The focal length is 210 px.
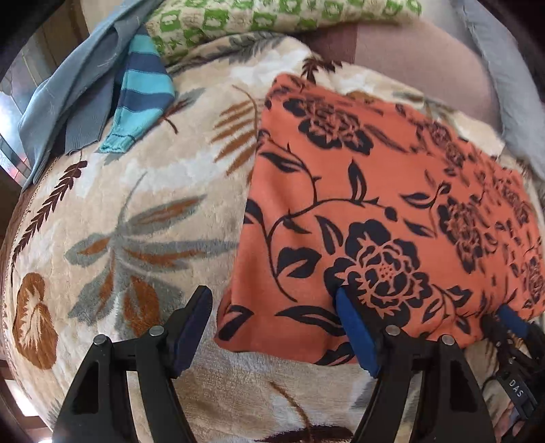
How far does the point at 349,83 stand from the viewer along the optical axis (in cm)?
24.9

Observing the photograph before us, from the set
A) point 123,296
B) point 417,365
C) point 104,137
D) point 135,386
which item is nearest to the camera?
point 417,365

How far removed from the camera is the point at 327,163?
0.435ft

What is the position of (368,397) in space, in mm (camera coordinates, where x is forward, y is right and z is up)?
(98, 66, -111)

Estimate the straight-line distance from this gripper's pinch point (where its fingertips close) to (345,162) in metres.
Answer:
0.101

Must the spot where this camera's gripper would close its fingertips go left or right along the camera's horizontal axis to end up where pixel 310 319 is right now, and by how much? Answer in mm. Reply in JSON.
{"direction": "right", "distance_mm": 20}

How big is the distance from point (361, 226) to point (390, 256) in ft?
0.090

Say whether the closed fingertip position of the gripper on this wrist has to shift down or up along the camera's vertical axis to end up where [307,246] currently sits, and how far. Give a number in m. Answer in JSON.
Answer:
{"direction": "up", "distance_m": 0.028}

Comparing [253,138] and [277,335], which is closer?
[277,335]

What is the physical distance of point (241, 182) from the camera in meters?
0.163

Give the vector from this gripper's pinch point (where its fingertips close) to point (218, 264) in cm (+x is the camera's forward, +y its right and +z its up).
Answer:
(0.6, -3.6, 1.5)

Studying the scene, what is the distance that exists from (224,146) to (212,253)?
103mm

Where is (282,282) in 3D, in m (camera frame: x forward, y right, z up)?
(0.105, 0.006, -0.025)

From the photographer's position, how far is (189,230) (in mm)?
145

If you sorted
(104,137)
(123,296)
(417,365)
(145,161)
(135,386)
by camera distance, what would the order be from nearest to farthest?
(417,365)
(135,386)
(123,296)
(145,161)
(104,137)

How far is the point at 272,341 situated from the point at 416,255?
0.109m

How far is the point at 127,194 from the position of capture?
0.156 m

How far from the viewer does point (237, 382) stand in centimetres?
10.2

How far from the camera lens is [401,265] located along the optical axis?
116 mm

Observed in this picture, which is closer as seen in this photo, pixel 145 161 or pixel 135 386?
pixel 135 386

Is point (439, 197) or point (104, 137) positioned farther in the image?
point (104, 137)

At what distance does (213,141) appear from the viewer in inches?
7.11

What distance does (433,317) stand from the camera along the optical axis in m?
0.100

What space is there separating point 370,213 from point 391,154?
0.229 ft

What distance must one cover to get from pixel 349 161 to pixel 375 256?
0.226 ft

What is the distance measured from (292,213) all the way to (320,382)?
10.7 cm

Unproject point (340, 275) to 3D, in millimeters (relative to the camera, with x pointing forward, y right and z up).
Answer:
(112, 39, -23)
